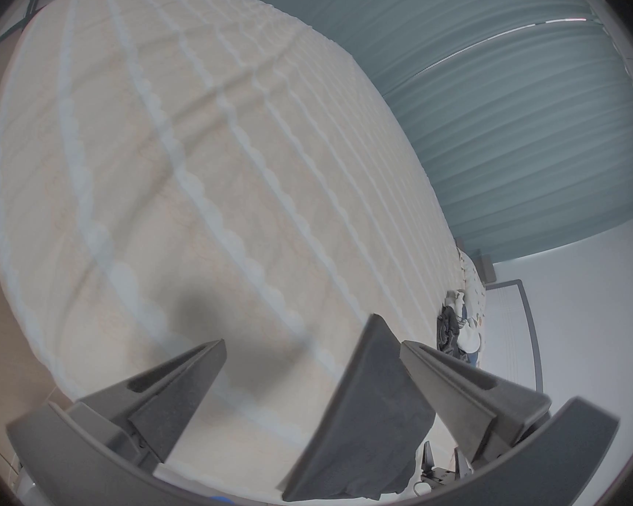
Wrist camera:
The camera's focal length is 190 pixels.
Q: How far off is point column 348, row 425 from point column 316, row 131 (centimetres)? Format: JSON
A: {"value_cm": 38.3}
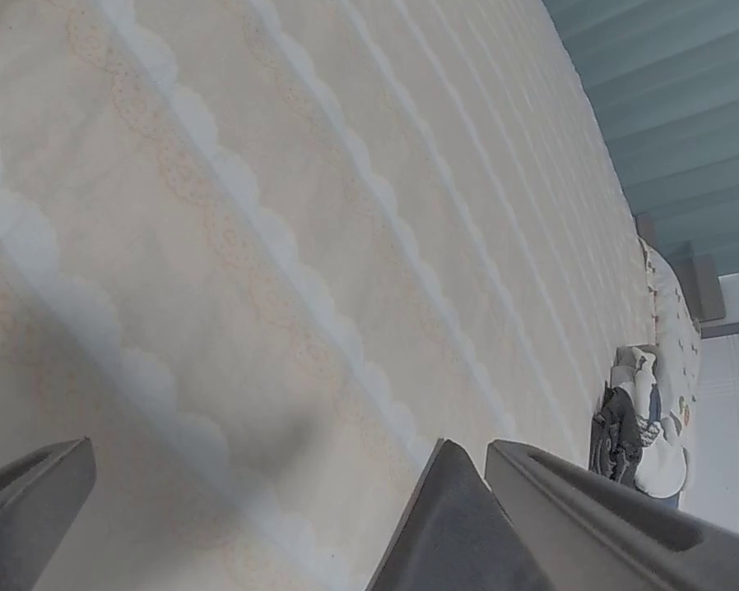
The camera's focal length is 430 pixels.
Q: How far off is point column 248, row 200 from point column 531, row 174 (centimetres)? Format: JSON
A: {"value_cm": 37.8}
